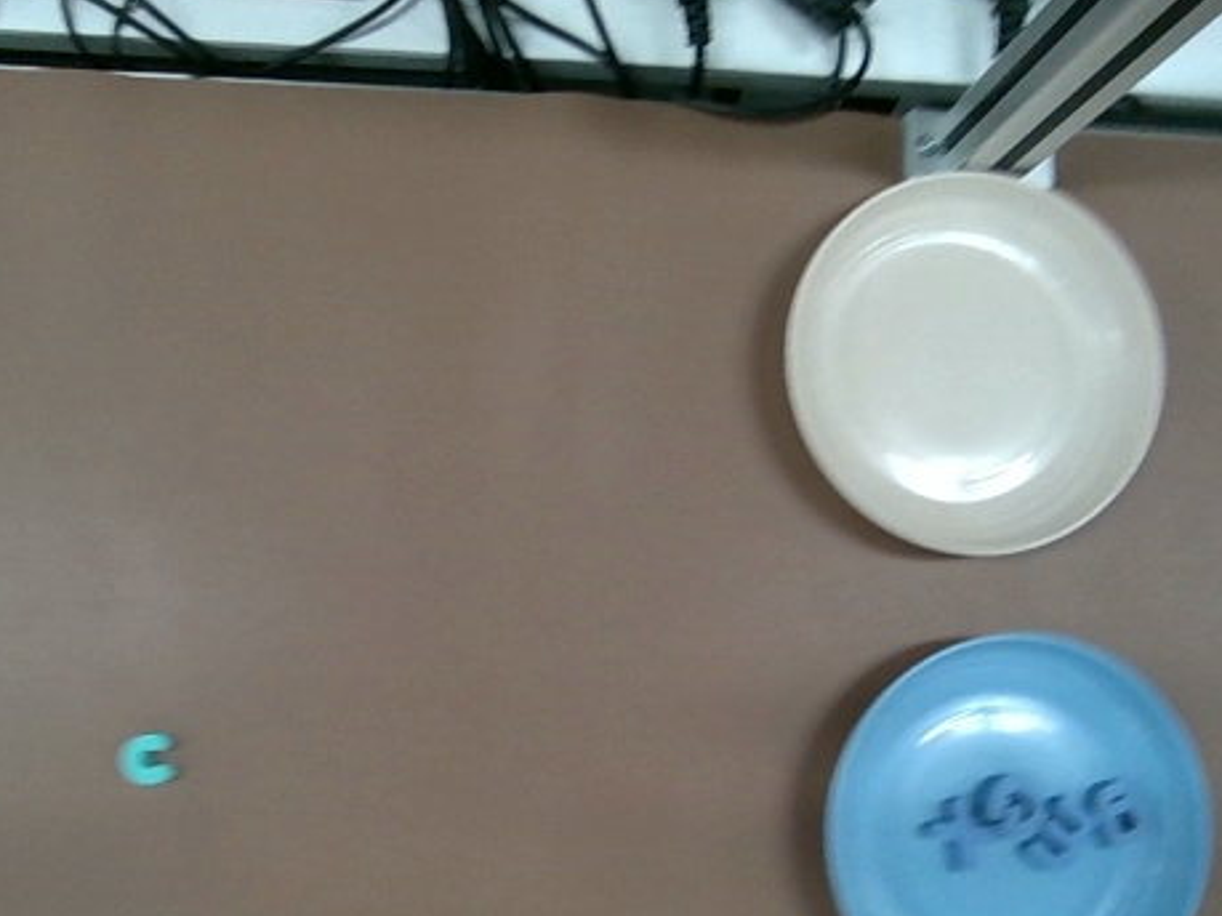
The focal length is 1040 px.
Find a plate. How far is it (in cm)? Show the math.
Pixel: (975, 328)
Edges: (975, 174), (975, 555)
Apparent span = 555 - 174 = 381 px
Actual span ~ 20.0 cm
Distance from the camera = focal length * actual span / apparent span = 1040 * 20.0 / 381 = 54.6 cm
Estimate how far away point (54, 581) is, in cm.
50.9
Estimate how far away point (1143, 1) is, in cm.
37.3
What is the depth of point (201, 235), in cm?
52.4
